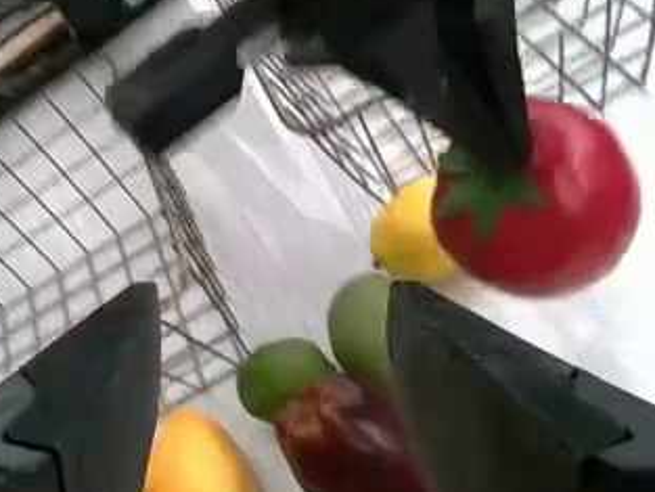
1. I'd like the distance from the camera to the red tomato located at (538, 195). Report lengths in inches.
9.4
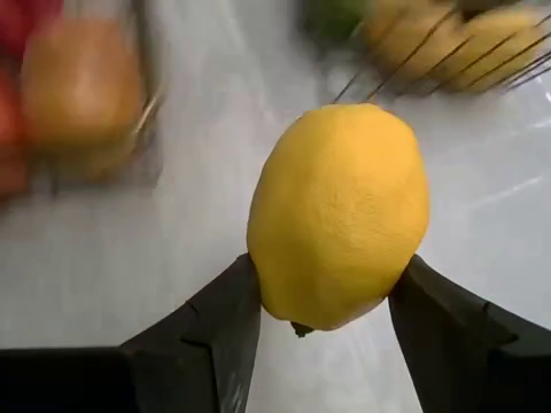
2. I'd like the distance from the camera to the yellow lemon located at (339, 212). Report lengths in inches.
3.3
